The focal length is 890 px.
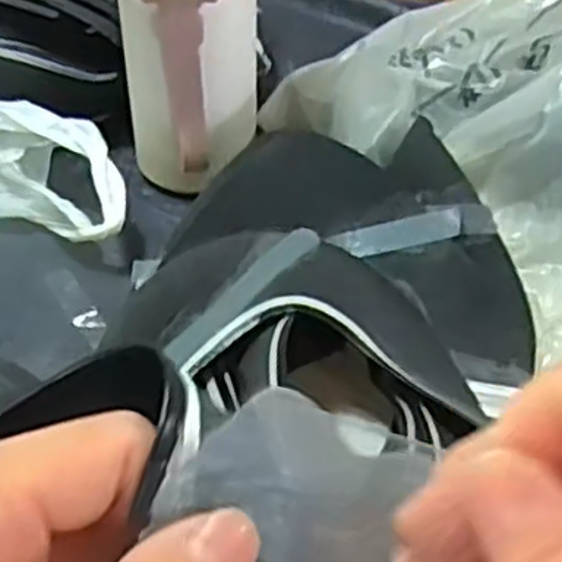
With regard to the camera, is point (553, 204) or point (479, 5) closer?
point (553, 204)

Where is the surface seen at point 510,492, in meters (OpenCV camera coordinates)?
(0.043, 0.040, 0.171)

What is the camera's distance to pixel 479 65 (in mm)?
528

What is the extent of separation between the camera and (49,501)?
0.17 metres

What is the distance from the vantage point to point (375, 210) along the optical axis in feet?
1.55

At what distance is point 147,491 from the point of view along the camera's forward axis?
0.583 feet

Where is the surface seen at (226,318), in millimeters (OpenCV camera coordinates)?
(-26, 18, 418)

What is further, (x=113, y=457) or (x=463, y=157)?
(x=463, y=157)

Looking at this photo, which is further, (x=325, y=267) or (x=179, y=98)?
(x=179, y=98)

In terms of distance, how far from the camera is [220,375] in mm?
408

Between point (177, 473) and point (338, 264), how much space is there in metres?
0.27

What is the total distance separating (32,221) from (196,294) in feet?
0.55

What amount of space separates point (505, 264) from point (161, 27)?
0.23 m

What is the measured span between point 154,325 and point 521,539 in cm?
29.0

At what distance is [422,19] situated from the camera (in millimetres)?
557

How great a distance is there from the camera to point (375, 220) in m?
0.47

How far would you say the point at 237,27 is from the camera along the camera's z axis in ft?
1.71

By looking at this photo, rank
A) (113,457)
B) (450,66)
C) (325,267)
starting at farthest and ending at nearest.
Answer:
(450,66), (325,267), (113,457)

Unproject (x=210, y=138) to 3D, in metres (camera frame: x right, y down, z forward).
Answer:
(-0.044, -0.087, 0.541)

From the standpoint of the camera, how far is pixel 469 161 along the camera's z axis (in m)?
0.51

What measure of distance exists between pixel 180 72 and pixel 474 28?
0.18 meters

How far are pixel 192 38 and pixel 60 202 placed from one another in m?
0.13

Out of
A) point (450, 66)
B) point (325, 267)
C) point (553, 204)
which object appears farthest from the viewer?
point (450, 66)
